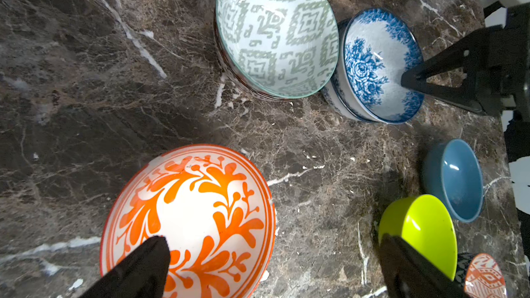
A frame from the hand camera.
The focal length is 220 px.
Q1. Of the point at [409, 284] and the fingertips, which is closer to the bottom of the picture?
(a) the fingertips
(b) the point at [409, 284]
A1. (b) the point at [409, 284]

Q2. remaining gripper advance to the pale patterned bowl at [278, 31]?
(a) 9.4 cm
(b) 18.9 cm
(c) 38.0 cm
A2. (b) 18.9 cm

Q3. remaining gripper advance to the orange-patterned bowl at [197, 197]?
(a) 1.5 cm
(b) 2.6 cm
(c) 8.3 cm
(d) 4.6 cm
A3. (c) 8.3 cm

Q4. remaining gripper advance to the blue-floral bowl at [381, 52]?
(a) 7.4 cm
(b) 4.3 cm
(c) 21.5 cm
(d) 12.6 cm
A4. (c) 21.5 cm

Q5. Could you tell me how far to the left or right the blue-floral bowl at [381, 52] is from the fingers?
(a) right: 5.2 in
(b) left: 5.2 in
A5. (a) right: 5.2 in

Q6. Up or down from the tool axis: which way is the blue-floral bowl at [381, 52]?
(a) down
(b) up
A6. (b) up

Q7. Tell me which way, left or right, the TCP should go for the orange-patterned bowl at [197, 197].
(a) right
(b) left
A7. (b) left

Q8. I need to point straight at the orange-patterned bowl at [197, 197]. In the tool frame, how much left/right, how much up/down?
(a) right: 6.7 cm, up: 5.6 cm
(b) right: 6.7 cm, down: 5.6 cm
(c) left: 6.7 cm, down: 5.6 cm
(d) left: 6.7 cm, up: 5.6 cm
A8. (c) left: 6.7 cm, down: 5.6 cm

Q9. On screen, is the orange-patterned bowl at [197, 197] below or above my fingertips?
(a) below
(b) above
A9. (b) above

